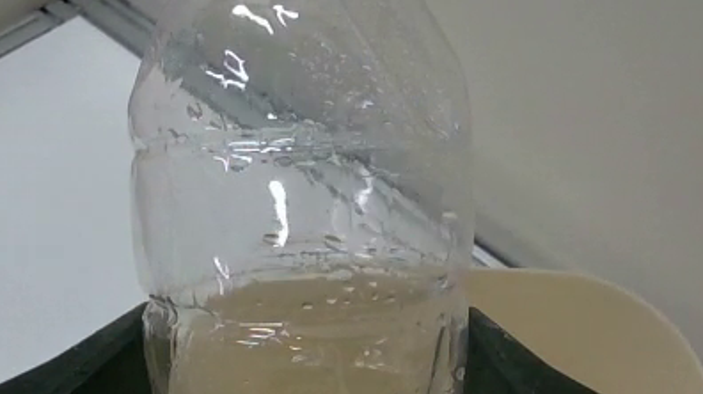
**In this view, is the bin near <613, 338> located to the right of the fingertips?**
Yes.

**To reach the bottle near <302, 149> in this image, which way should the bin near <613, 338> go vertically?**
Up.

**right or left: where does the bin near <613, 338> have to go to get to the bottle near <302, 149>?**
Left.

